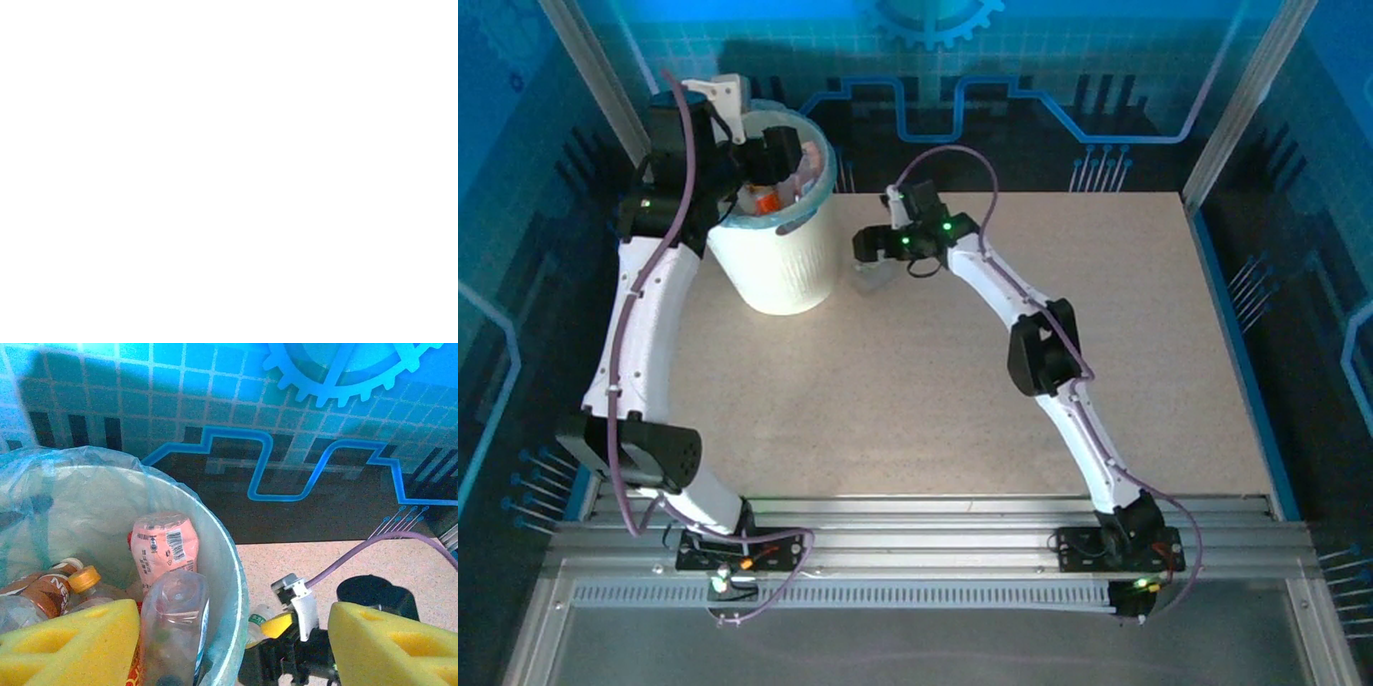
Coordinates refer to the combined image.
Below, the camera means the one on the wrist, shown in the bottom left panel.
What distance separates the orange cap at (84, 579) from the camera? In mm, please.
Roughly 298 mm

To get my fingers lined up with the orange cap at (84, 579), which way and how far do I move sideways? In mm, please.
Left by 160 mm

